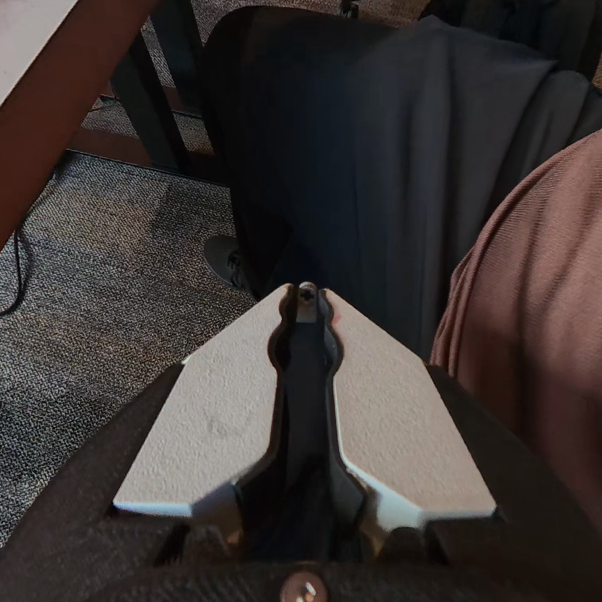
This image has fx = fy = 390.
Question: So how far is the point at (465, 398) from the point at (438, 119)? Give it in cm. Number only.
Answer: 21.3

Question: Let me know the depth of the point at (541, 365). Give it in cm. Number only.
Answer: 13.6

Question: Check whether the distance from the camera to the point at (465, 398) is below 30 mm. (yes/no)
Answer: No.

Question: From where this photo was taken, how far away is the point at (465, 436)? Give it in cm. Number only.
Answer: 7.4

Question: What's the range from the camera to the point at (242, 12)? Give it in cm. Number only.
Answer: 34.3

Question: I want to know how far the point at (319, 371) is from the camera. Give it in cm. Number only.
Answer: 32.3

